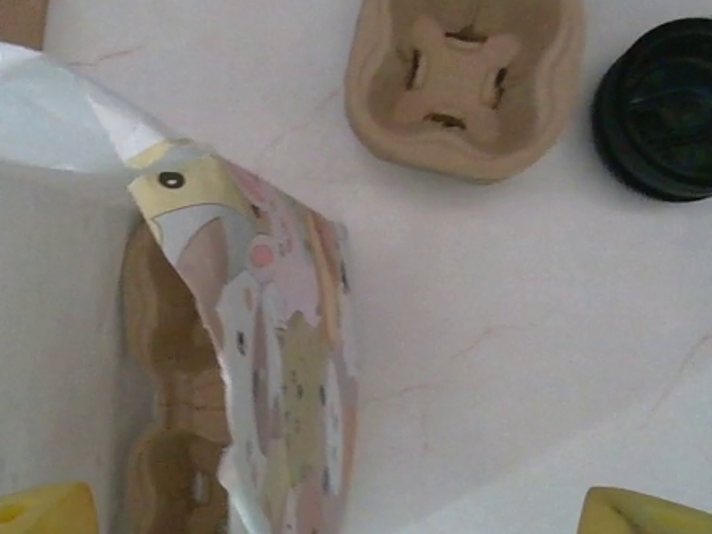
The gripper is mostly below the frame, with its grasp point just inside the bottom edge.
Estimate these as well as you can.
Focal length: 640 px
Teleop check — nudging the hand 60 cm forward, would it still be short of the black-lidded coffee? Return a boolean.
False
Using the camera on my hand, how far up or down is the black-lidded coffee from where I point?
Up by 0.9 cm
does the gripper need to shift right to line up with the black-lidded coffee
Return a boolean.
True
